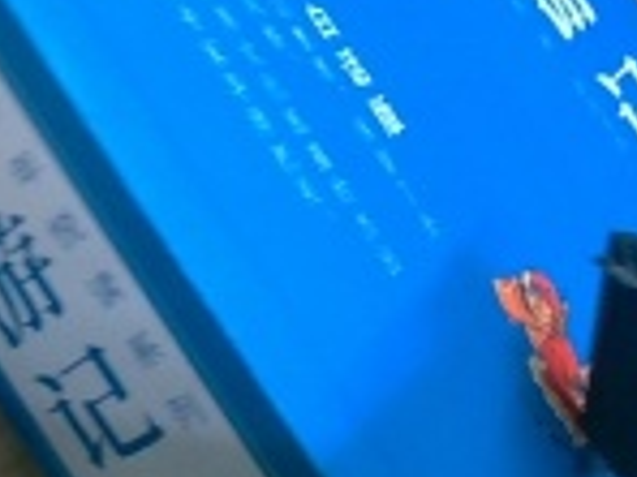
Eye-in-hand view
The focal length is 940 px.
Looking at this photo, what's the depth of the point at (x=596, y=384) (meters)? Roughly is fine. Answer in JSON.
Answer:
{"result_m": 0.09}
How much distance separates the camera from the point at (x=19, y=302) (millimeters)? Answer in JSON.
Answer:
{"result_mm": 81}
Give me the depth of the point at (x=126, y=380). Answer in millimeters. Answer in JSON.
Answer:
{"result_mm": 79}
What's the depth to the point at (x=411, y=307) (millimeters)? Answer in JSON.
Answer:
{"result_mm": 96}
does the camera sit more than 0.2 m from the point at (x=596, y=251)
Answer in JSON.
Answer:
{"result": false}
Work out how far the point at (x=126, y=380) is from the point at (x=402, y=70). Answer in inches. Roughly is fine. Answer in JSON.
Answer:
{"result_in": 2}
